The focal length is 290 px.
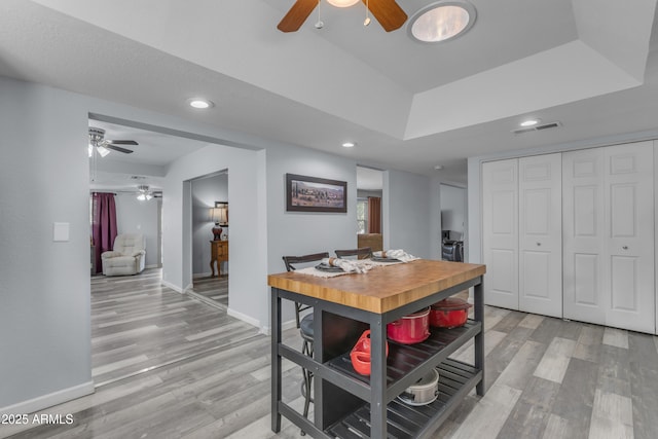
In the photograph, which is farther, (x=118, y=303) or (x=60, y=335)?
(x=118, y=303)

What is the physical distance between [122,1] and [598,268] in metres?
4.84

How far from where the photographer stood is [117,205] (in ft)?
27.6

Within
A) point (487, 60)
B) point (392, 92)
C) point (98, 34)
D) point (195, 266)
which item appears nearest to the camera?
point (98, 34)

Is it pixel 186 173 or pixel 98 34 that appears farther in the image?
pixel 186 173

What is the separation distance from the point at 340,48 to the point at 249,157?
73.2 inches

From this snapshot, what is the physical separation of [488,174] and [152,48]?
13.7ft

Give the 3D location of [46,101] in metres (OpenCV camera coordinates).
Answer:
(-1.94, -0.81, 2.02)

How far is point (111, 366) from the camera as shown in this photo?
257cm

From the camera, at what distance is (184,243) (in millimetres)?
5234

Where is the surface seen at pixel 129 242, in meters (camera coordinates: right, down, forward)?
(-5.32, 0.60, 7.82)

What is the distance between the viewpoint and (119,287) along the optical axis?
5758mm

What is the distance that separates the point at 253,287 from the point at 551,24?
3.62 m

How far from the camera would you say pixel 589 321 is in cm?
345

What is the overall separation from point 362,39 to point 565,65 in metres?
1.55

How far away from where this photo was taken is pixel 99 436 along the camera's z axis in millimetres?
1710

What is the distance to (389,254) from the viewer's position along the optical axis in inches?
92.8

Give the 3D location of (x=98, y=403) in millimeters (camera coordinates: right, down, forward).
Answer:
(-1595, 1272, 2031)

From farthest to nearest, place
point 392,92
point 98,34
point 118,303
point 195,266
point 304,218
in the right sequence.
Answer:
point 195,266, point 118,303, point 304,218, point 392,92, point 98,34

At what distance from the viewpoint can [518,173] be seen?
13.0 feet

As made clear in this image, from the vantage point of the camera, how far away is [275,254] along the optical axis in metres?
3.35

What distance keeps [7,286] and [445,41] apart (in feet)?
11.1

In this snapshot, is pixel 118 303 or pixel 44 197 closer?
pixel 44 197
